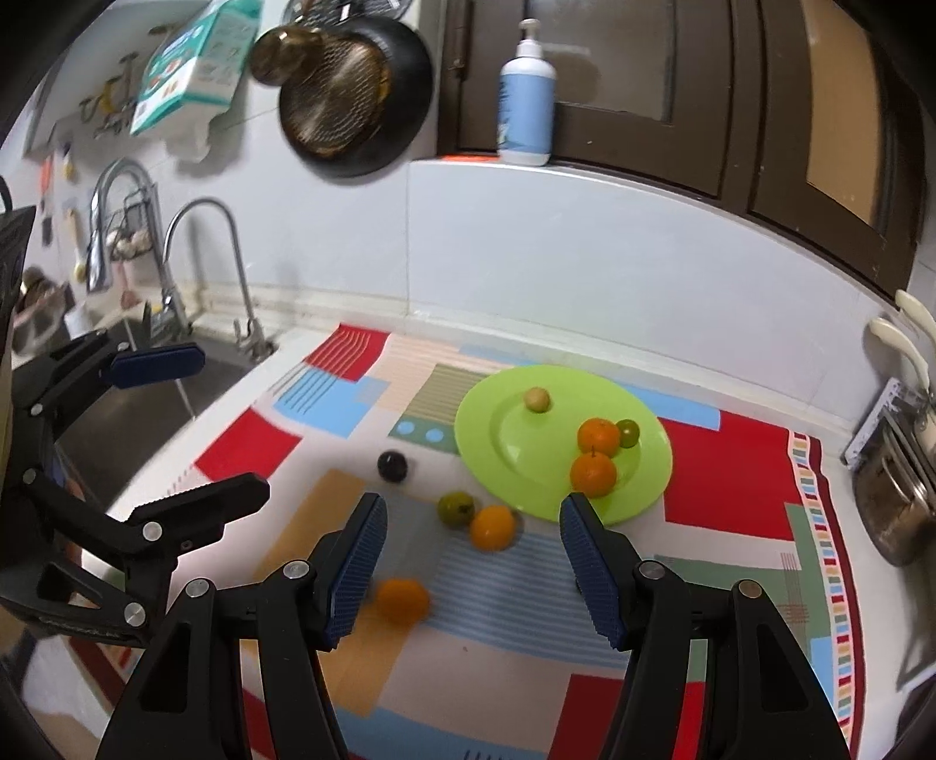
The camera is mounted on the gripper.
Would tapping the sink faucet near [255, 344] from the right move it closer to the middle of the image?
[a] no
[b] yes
a
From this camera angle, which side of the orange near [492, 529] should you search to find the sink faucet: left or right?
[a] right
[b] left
b
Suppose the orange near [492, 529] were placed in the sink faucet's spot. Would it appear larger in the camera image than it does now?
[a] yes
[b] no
b
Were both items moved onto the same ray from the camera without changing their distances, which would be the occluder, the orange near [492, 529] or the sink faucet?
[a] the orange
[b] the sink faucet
a
